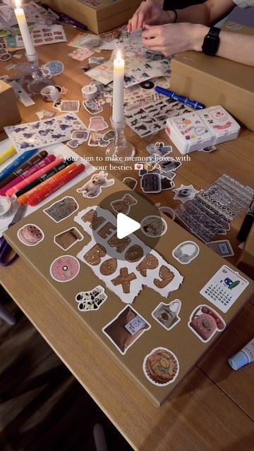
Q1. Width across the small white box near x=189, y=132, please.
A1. 0.098 m.

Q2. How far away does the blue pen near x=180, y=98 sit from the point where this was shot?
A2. 0.946 m.

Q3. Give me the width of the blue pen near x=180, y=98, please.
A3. 0.013 m.

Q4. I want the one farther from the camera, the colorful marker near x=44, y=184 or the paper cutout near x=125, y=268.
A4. The colorful marker.

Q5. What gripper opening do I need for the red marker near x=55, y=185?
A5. 0.017 m.

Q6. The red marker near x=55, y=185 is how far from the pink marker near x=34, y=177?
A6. 0.045 m.

